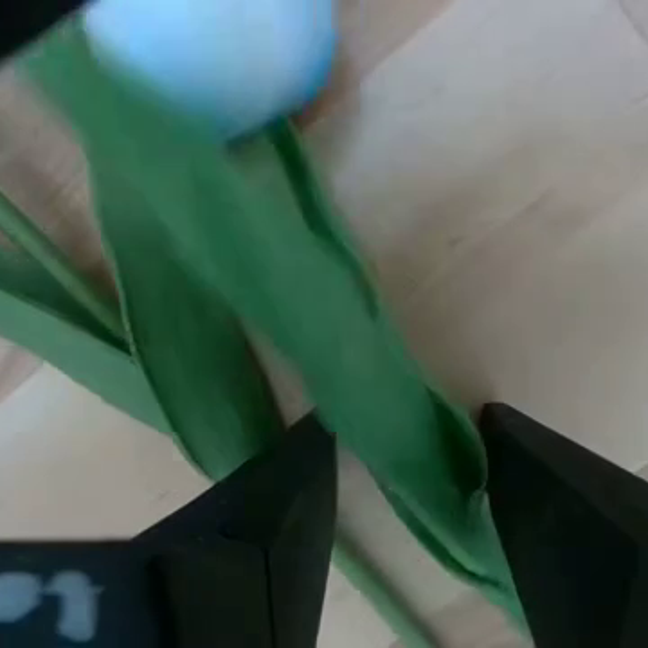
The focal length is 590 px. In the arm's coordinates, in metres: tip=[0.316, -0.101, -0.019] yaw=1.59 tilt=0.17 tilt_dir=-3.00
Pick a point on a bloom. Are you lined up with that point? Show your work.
Bloom: at (216, 53)
Spot straight below the gripper: (418, 432)
Gap right in the image ~ -0.028 m
Gap up in the image ~ 0.060 m
Image right, in the arm's axes = (cos(yaw), sin(yaw)) = (cos(1.59), sin(1.59)) = (-0.019, 1.000)
Image up, in the arm's axes = (-sin(yaw), cos(yaw)) = (-1.000, -0.019)
Move = gap right * image right + gap up * image up = -0.028 * (-0.019, 1.000) + 0.060 * (-1.000, -0.019) = (-0.059, -0.029) m
New position = tip + move = (0.316, -0.101) + (-0.059, -0.029) = (0.257, -0.130) m
Length of the move = sqrt((-0.059)**2 + (-0.029)**2) = 0.066 m
Lined up (within 0.02 m)? 0.066 >= 0.02, so no
